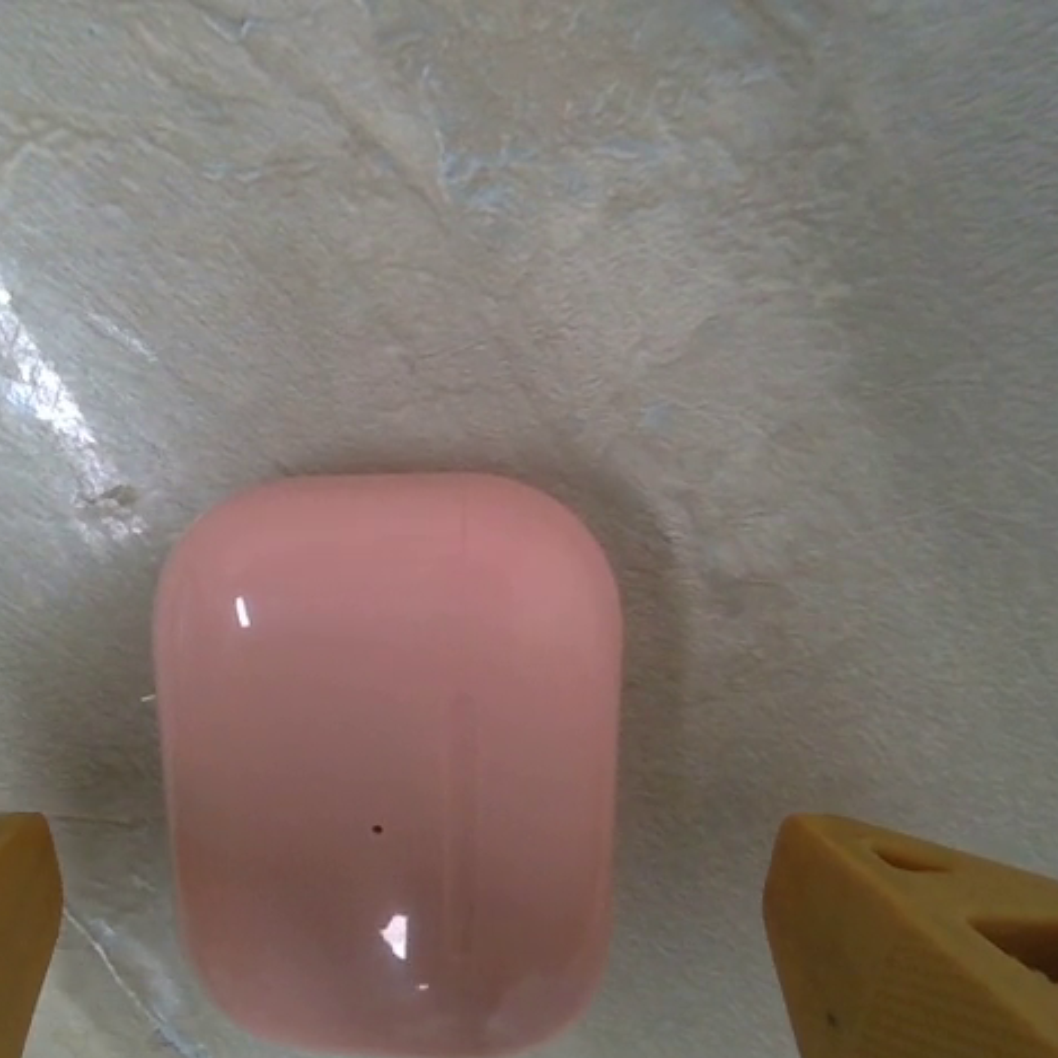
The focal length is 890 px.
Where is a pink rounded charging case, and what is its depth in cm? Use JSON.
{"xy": [389, 653], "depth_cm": 7.7}
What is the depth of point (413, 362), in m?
0.09
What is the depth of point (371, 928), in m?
0.08
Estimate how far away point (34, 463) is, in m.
0.10
